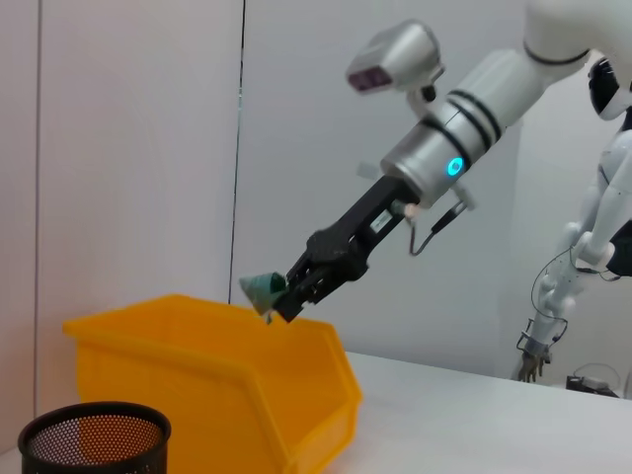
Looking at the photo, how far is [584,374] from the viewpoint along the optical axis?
2354mm

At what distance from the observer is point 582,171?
2.263 metres

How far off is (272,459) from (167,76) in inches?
18.25

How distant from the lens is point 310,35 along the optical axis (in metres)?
0.864

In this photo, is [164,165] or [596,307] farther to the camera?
[596,307]

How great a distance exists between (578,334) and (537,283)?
1.515 ft

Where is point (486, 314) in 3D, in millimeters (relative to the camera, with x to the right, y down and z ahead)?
(247, 105, 845)

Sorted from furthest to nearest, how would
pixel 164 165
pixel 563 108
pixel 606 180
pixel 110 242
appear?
pixel 563 108 → pixel 606 180 → pixel 164 165 → pixel 110 242

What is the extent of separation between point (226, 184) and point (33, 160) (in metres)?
0.380

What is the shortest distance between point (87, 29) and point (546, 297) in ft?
5.666

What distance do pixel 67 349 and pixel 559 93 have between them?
213.5cm

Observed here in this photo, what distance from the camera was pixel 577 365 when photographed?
92.65 inches

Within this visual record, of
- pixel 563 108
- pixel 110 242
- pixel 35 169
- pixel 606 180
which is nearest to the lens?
pixel 35 169

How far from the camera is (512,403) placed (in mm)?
719

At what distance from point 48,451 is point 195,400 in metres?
0.112

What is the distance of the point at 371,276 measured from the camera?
2.874ft

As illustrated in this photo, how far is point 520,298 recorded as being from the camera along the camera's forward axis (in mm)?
2308

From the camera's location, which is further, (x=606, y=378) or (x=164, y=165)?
(x=606, y=378)

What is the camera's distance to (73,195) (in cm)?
57.0

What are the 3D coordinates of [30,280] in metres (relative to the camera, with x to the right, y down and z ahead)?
(-0.243, 0.036, 0.528)

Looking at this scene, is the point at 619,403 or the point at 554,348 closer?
the point at 619,403

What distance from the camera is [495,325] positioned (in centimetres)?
84.4

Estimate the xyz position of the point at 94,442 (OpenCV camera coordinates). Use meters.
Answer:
(-0.137, 0.130, 0.387)
